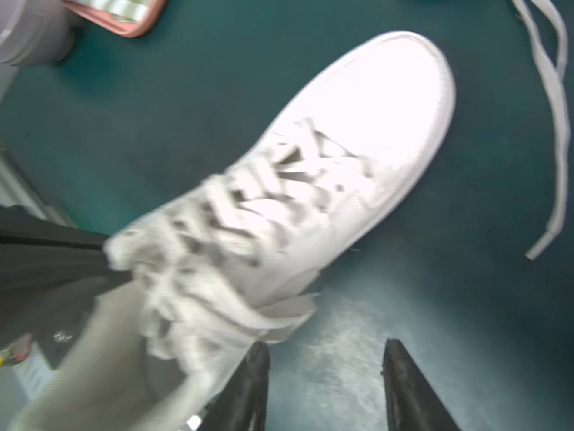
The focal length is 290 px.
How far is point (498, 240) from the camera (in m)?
0.181
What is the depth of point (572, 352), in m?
0.159
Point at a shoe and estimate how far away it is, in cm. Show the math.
Location: (225, 255)
Edges: (179, 197), (291, 331)
Size in pixels = √((291 − 179)² + (331 − 197)²) = 175 px
Actual size ≈ 8.4 cm
Depth = focal length × actual size / size in pixels = 290 × 8.4 / 175 = 13.9 cm
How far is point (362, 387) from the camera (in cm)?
19.2
